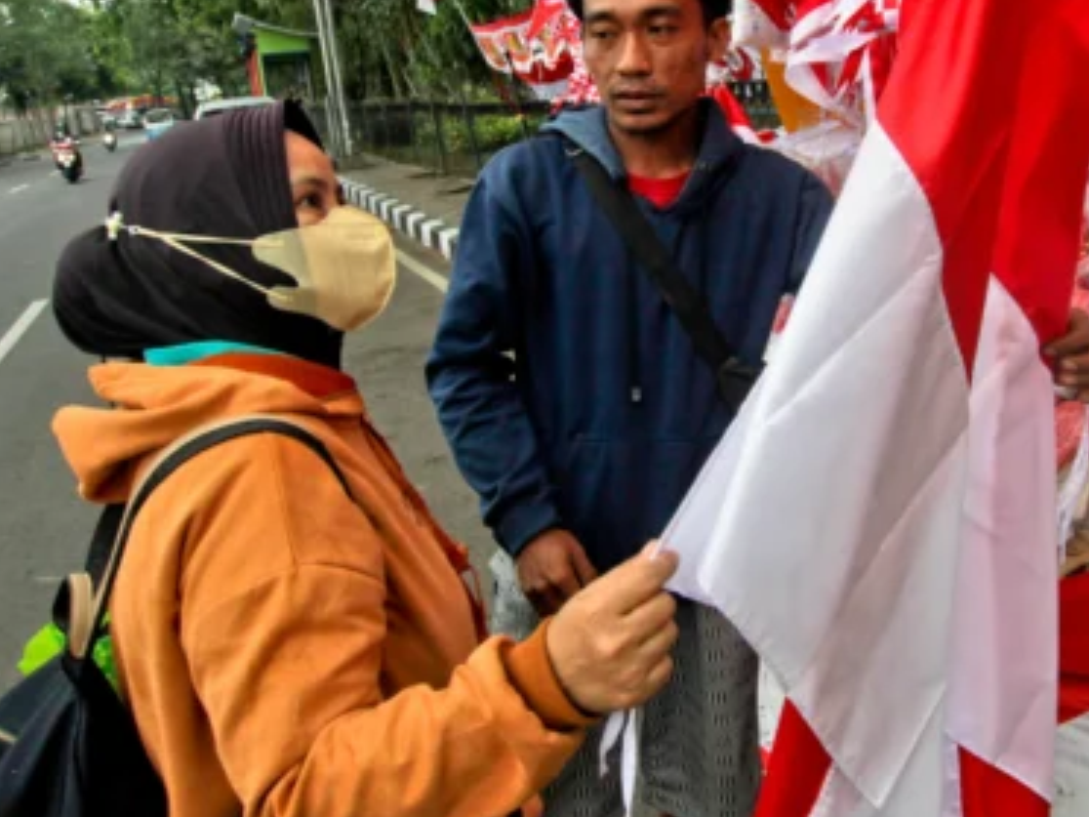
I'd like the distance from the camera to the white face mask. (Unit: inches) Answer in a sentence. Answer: The photo places the white face mask at a depth of 42.1 inches.
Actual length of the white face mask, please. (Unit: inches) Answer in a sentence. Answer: Tip to tip, the white face mask measures about 9.3 inches.
